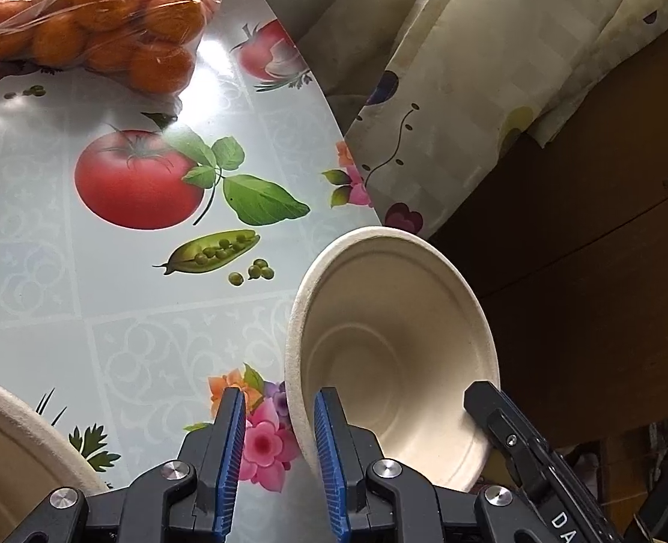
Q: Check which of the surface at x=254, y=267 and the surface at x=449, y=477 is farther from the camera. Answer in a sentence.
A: Between the surface at x=449, y=477 and the surface at x=254, y=267, the one that lies farther from the camera is the surface at x=254, y=267.
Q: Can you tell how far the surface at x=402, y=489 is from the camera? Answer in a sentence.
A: From where the picture was taken, the surface at x=402, y=489 is about 70 millimeters away.
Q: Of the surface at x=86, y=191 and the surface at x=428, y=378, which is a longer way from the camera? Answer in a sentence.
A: Of the pair the surface at x=86, y=191 and the surface at x=428, y=378, the one farther out is the surface at x=428, y=378.
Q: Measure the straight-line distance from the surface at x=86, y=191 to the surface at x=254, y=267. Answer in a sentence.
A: The distance of the surface at x=86, y=191 from the surface at x=254, y=267 is about 92 millimeters.
